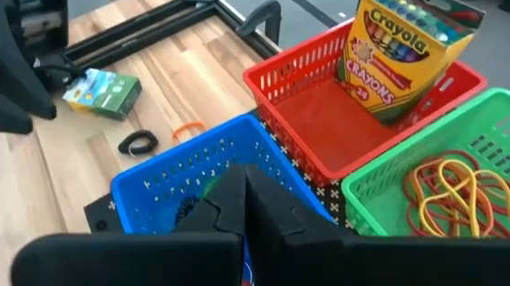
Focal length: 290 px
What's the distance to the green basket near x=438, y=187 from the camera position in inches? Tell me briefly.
The camera is 8.7 inches from the green basket near x=438, y=187.
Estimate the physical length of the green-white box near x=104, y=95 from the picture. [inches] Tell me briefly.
I make the green-white box near x=104, y=95 about 4.4 inches.
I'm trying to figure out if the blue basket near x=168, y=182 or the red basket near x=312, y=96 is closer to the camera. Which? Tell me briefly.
The blue basket is closer to the camera.
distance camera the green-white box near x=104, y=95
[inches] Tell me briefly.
Looks like 18.4 inches.
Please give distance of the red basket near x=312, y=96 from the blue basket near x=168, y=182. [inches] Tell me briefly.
The distance is about 6.5 inches.
